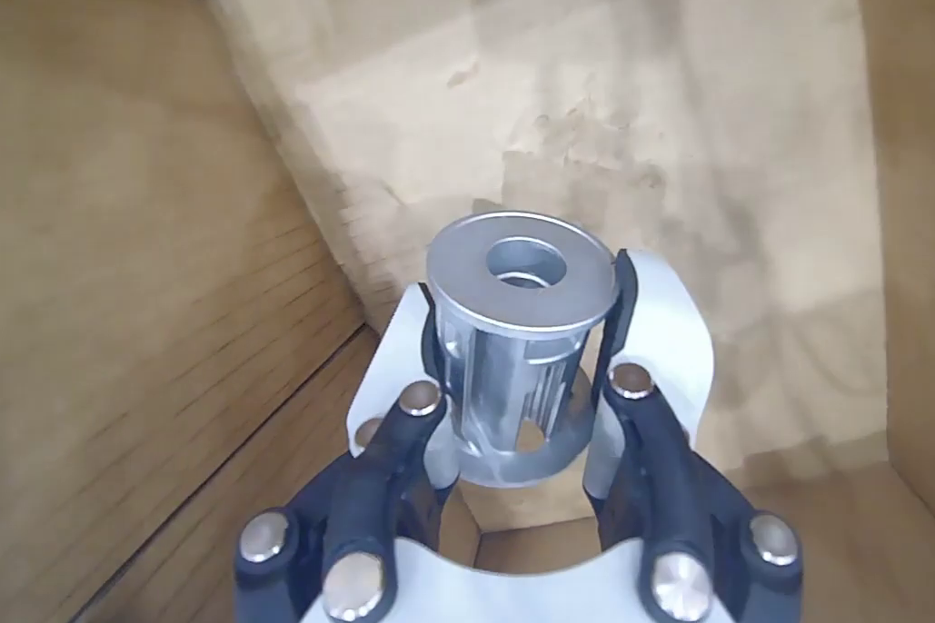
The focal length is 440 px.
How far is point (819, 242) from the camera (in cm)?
17.4
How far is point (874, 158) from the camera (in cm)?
16.0
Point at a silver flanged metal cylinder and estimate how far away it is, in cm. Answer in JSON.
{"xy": [497, 311], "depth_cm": 10.1}
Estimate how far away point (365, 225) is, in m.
0.196
